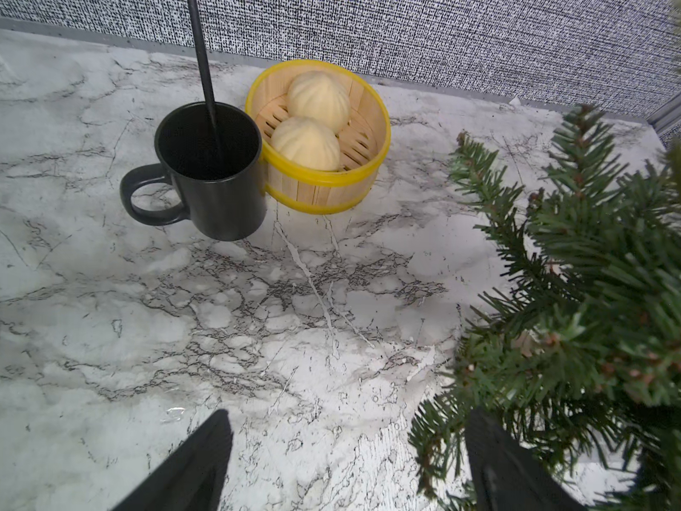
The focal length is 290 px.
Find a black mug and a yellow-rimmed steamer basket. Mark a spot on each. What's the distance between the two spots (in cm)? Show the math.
Black mug: at (219, 183), depth ≈ 22.1 cm
Yellow-rimmed steamer basket: at (315, 192), depth ≈ 30.3 cm
Gap in the image plane ≈ 6.8 cm
Depth gap = 30.3 − 22.1 = 8.2 cm
Total distance = √(gap in the image plane² + depth gap²) = √(6.8² + 8.2²) = 10.7 cm
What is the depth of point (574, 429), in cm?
14.9
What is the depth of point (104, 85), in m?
0.337
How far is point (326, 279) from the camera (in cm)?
31.2
